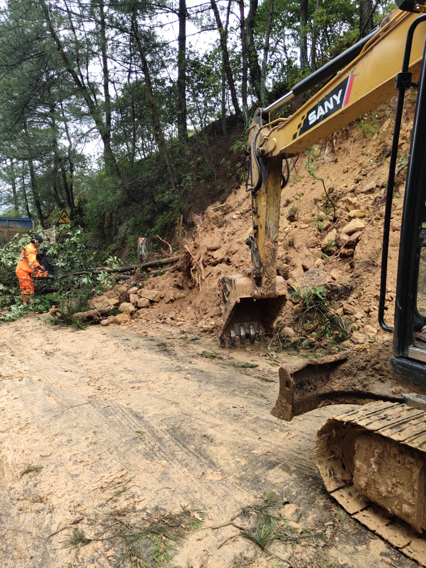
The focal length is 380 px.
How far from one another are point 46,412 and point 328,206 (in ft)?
20.7

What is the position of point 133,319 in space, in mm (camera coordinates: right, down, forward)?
(-1678, 747, 8133)

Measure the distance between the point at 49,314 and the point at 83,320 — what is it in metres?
1.08

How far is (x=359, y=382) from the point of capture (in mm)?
2656

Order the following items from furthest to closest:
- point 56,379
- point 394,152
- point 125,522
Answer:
point 56,379
point 125,522
point 394,152

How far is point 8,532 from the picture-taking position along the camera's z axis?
2361 mm

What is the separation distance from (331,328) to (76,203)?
19147mm

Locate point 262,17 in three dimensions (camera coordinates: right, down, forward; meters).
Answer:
(1.55, -8.27, 11.89)

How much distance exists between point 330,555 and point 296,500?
0.45 m

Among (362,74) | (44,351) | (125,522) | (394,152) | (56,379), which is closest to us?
(394,152)

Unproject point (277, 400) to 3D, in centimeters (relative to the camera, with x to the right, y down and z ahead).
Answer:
(48, 87, 286)

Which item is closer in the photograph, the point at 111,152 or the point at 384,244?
the point at 384,244

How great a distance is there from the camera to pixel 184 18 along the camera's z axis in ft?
42.5

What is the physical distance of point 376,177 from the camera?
731cm

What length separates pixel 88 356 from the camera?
5961mm

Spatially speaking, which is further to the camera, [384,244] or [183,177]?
[183,177]

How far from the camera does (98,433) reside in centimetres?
354

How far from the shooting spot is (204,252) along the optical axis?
8.50 m

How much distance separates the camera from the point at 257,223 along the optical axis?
551 cm

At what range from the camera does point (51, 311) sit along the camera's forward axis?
331 inches

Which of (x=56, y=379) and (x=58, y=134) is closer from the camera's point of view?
(x=56, y=379)

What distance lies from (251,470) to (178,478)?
1.78ft

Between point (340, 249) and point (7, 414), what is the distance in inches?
220
